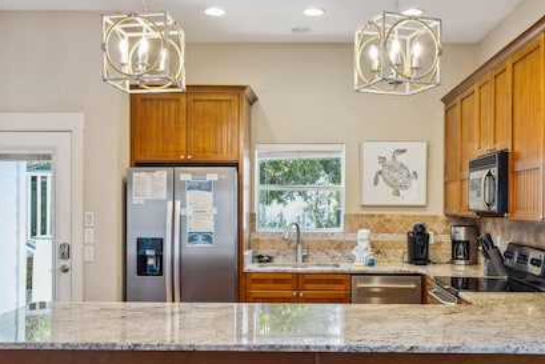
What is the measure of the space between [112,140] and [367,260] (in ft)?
8.03

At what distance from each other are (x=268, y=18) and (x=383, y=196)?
1972 millimetres

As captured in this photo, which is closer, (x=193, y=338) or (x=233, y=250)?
(x=193, y=338)

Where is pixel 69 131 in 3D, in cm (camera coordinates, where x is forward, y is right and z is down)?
(457, -166, -41)

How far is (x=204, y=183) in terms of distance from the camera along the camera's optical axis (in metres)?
4.50

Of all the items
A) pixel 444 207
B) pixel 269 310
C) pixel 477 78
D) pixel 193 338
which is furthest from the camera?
pixel 444 207

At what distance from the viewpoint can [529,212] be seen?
297 centimetres

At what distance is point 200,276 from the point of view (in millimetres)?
4454

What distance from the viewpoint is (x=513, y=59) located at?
127 inches

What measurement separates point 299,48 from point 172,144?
1.58 m

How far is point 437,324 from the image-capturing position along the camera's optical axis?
2.26 m

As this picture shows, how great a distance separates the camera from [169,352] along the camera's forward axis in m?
2.28

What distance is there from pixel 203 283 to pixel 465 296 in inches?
86.5

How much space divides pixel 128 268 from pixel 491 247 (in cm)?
292

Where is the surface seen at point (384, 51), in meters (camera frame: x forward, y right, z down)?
(2.17, 0.46, -0.53)

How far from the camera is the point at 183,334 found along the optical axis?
2150mm

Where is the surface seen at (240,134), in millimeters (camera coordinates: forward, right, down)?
(4690, -272, -413)

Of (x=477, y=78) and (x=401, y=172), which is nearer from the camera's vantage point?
(x=477, y=78)

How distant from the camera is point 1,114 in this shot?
4.63 m

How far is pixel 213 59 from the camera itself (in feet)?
17.4

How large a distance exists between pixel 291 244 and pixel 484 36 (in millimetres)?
2677

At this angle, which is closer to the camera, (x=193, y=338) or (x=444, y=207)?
(x=193, y=338)

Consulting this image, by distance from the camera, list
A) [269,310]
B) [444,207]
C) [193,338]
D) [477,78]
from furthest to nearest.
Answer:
[444,207], [477,78], [269,310], [193,338]
